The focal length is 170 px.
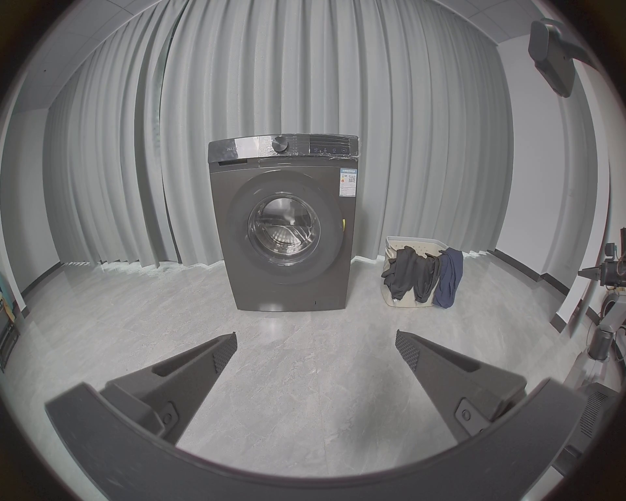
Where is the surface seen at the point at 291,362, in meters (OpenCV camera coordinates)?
(-0.086, 0.458, 0.610)

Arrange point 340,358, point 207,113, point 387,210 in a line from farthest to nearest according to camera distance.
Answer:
point 387,210 → point 207,113 → point 340,358

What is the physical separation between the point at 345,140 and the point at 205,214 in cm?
114.6

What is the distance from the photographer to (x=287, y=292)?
2.664ft

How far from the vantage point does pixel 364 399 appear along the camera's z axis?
0.461 metres

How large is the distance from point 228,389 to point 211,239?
44.04 inches

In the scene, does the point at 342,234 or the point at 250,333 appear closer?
the point at 342,234

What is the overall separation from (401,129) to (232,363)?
1.750 metres

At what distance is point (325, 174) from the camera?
23.85 inches

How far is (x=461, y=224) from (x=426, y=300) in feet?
3.988

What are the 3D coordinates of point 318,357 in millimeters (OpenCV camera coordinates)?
(23, 448, 633)

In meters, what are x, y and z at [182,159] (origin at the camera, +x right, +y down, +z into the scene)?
(-0.949, -0.665, 0.960)

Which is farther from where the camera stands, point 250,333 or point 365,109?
point 365,109

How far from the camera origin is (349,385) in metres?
0.518

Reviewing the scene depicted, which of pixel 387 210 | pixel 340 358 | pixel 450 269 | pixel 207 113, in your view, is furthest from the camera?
pixel 387 210

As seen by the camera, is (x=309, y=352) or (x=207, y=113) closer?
(x=309, y=352)

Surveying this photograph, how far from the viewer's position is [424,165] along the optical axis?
3.658 ft

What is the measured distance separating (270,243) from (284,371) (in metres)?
0.532

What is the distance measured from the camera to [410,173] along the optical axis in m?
1.195

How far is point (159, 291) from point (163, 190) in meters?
0.771

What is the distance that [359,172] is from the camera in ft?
3.697

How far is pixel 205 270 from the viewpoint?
1267 millimetres

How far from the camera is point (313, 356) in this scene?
2.100 feet
